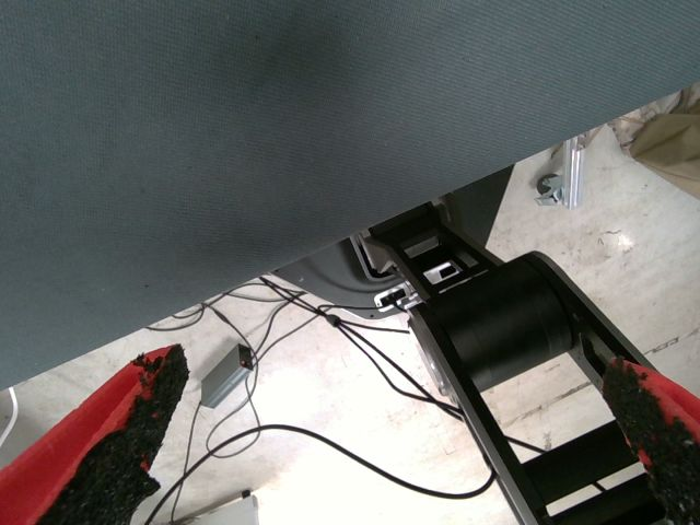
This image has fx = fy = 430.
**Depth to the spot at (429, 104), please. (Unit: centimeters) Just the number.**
15.4

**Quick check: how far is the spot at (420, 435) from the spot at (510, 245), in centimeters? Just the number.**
106.6

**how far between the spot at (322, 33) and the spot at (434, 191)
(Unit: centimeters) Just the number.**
7.5

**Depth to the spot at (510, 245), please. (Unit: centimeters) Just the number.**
152.6

